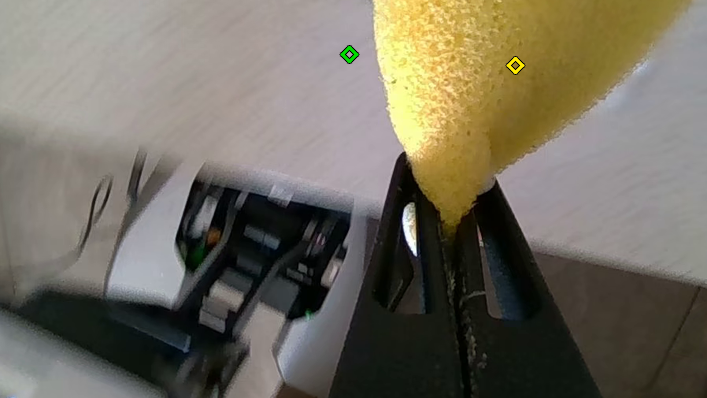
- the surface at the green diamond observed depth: 24.2 centimetres
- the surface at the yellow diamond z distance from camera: 8.5 centimetres
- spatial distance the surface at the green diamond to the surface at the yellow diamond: 16.6 centimetres
